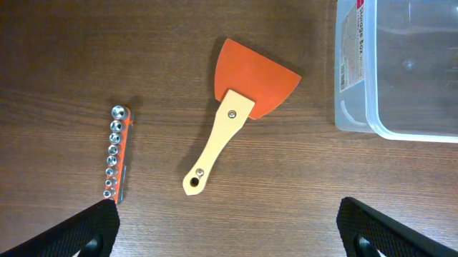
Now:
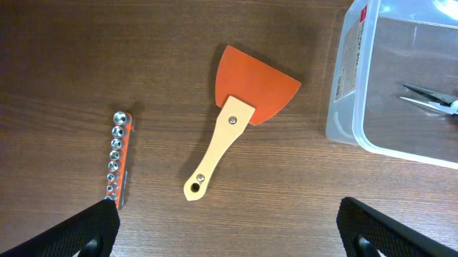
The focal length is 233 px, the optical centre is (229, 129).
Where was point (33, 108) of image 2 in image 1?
[30, 102]
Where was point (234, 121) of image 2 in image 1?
[233, 115]
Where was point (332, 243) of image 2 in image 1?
[332, 237]
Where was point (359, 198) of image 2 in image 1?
[359, 192]
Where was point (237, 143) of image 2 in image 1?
[236, 137]
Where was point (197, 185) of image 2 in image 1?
[197, 179]
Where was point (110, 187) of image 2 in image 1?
[109, 182]
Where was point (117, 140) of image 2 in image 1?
[116, 135]
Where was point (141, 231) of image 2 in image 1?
[140, 226]
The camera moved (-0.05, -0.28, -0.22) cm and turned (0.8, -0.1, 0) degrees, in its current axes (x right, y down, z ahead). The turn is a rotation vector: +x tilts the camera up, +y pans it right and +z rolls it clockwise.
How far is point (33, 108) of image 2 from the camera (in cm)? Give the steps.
Match in image 1: (30, 102)
Lens distortion: small
With the camera's turn undone = (30, 102) rotated by (-0.8, 0.1, 0) degrees = (31, 105)
Parallax in y = 105 - 108 = -3 px, too small to triangulate
Estimated depth ≈ 29.7 cm
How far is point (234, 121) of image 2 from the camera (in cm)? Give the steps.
Match in image 1: (233, 115)
Lens distortion: small
With the camera's turn undone = (233, 115) rotated by (-0.8, 0.1, 0) degrees = (233, 118)
Parallax in y = 118 - 121 = -3 px, too small to triangulate
Estimated depth ≈ 26.9 cm
